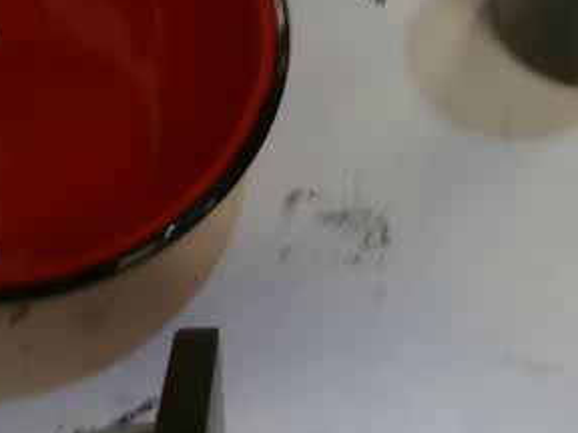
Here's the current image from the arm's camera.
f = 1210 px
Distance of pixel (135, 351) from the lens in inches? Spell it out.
Fourteen inches
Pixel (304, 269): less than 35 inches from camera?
Yes
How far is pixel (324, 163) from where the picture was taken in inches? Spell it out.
Fifteen inches
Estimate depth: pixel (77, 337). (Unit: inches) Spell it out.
Fourteen inches
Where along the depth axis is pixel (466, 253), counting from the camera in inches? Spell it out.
Fifteen inches
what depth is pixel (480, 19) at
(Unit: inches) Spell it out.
Sixteen inches
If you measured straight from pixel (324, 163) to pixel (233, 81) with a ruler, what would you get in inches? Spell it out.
Two inches
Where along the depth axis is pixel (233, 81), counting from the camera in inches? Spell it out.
Fourteen inches
